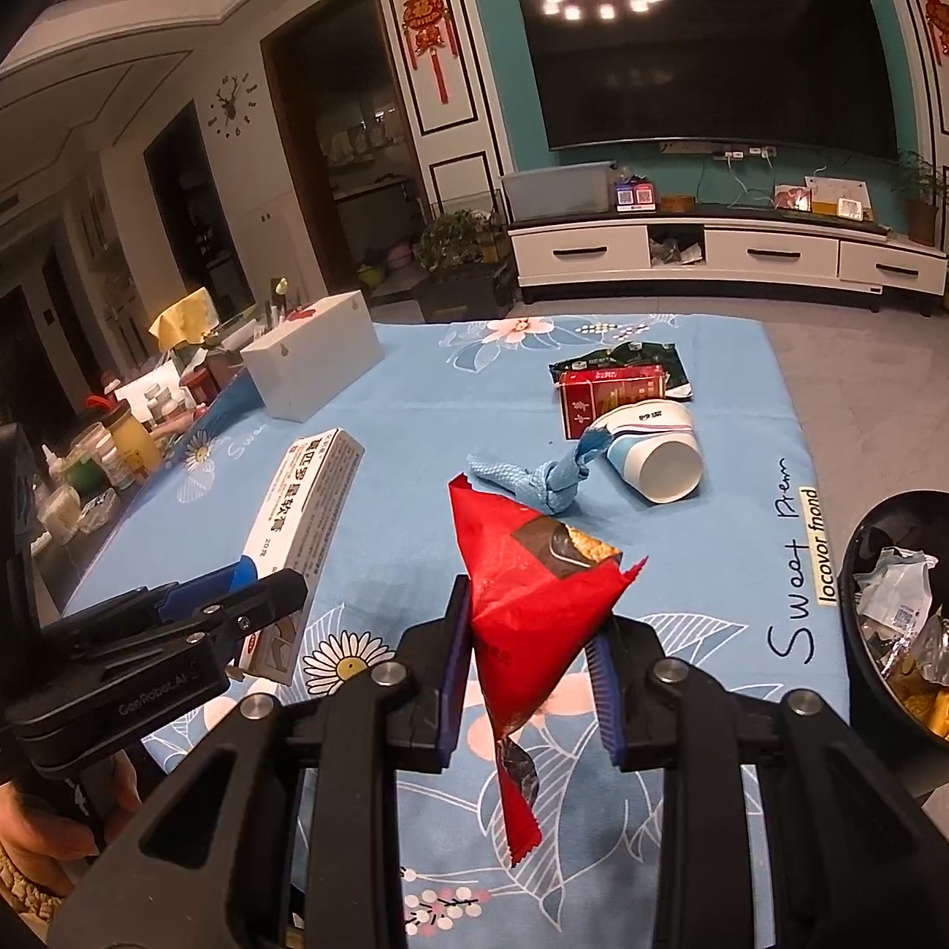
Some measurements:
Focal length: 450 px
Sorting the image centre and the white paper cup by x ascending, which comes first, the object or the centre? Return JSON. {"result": "the centre"}
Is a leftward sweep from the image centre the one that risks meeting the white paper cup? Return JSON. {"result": "no"}
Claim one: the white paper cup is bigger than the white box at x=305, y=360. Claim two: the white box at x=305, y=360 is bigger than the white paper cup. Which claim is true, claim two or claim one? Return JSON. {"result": "claim two"}
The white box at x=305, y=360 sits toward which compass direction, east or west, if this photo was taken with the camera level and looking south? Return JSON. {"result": "east"}
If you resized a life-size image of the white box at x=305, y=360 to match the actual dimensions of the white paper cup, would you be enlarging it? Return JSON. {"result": "no"}
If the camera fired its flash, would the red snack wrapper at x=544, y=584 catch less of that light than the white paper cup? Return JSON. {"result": "no"}
